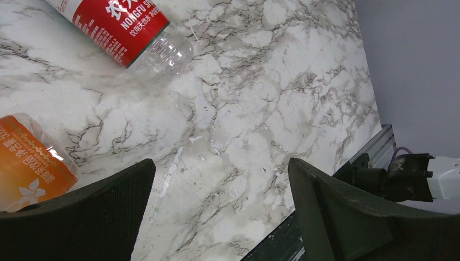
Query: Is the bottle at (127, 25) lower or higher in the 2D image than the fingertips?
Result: In the 2D image, the bottle at (127, 25) appears higher than the fingertips.
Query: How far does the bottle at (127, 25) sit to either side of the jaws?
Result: My estimate is 77mm to the left.
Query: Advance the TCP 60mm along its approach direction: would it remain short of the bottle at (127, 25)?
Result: Yes
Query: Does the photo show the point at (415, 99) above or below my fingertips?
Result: The point at (415, 99) appears above the fingertips in the photo.
